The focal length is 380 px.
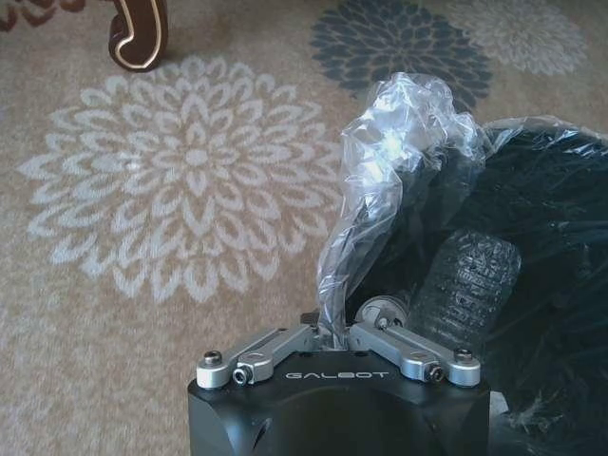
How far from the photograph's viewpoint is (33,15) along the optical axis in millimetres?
644

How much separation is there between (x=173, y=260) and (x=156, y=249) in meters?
0.03

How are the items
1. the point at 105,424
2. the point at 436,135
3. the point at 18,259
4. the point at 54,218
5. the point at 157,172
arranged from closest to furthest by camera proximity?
the point at 436,135 < the point at 105,424 < the point at 18,259 < the point at 54,218 < the point at 157,172

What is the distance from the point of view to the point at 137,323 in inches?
16.99

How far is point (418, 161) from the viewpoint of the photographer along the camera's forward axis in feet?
0.58

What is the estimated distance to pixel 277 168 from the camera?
0.57m

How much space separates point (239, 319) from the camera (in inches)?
17.78

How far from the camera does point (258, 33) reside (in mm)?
712

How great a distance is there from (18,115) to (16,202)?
0.15m

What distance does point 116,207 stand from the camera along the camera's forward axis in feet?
1.63

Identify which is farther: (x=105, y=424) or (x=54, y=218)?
(x=54, y=218)

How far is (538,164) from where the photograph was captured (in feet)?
0.66

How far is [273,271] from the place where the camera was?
48.8 cm

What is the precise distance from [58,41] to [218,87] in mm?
280

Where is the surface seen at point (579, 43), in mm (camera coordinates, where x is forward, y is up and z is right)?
(867, 443, 639)

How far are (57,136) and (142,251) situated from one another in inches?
9.10

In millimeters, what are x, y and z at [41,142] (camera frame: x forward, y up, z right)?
(526, 128, -376)

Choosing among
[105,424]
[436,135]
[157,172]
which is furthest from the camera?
[157,172]

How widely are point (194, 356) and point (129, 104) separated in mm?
405

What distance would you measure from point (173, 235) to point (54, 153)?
0.22 meters

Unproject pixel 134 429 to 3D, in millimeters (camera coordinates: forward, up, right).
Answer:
(382, -202, -176)

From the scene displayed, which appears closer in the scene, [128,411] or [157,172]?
[128,411]

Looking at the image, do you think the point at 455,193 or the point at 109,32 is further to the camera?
the point at 109,32
